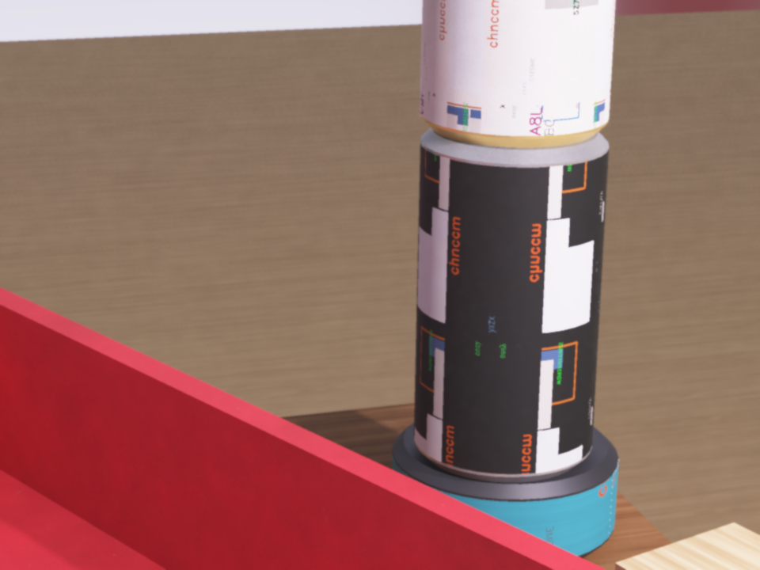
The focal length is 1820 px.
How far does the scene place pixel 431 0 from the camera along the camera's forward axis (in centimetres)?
61.3

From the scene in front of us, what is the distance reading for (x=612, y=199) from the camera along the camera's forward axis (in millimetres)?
3490

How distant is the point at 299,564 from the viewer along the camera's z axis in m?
0.59

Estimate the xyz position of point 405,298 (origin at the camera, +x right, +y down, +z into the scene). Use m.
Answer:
(0.041, 0.022, 2.902)

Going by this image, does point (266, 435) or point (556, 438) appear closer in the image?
point (266, 435)

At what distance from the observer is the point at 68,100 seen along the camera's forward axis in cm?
423.5

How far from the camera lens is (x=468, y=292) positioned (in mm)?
625

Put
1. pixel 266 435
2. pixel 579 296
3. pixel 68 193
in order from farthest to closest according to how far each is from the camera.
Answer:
pixel 68 193 > pixel 579 296 > pixel 266 435

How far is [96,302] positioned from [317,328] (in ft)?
1.20

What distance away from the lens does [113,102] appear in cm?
422.6

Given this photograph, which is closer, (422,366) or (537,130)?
(537,130)

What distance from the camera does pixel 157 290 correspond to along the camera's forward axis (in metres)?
2.92

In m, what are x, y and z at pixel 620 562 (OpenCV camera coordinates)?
(0.073, 0.085, 0.555)

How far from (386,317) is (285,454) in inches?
87.90

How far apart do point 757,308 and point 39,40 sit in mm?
2652

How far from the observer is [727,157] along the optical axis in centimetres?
381.8

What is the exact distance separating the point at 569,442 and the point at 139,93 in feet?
12.37

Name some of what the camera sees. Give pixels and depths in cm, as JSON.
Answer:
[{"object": "can", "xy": [508, 305], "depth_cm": 62.3}]
